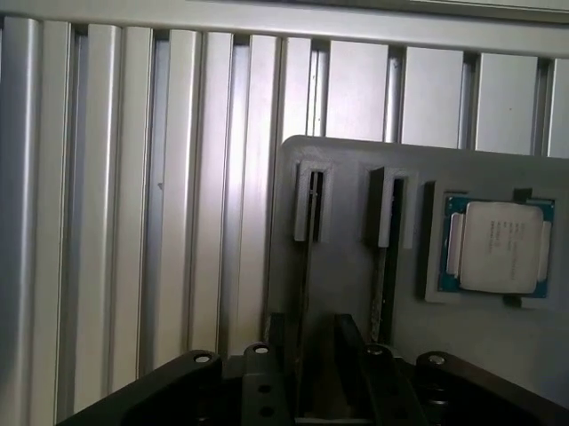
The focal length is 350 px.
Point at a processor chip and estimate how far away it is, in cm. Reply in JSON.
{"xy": [499, 248], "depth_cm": 16.1}
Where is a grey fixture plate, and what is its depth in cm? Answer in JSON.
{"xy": [355, 292], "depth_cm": 17.3}
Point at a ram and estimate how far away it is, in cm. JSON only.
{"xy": [305, 265], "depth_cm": 16.8}
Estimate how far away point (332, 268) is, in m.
0.173
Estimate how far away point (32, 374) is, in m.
0.176
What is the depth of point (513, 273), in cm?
16.2
